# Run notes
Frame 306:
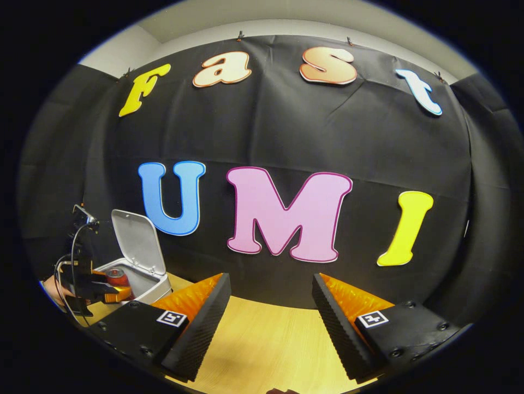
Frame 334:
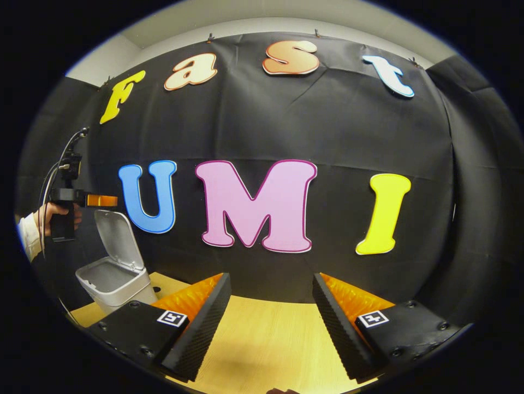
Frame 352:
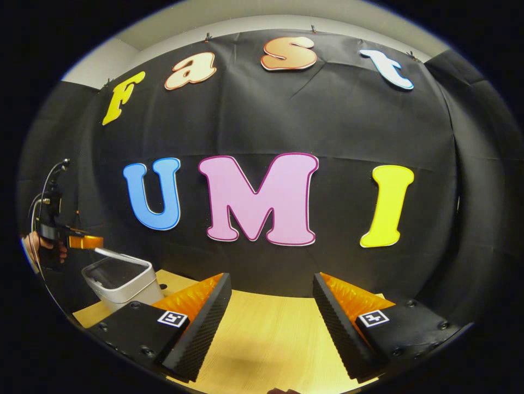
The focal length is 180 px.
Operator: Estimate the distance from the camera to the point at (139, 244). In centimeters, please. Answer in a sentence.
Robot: The depth is 79 centimetres.
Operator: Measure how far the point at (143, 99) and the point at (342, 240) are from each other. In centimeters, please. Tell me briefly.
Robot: Approximately 114 centimetres.
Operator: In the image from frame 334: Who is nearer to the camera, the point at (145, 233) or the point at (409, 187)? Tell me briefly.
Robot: The point at (409, 187), I think.
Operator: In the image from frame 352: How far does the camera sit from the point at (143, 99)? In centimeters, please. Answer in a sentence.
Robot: I'd say 57 centimetres.
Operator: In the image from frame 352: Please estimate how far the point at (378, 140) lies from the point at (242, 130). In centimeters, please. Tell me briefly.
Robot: Estimated: 46 centimetres.
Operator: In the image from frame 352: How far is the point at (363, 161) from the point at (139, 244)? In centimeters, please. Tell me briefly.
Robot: 117 centimetres
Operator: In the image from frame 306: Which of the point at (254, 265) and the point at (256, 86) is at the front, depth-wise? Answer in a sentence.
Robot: It's the point at (256, 86).
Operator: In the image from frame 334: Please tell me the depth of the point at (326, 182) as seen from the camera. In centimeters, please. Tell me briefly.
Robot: Approximately 52 centimetres.
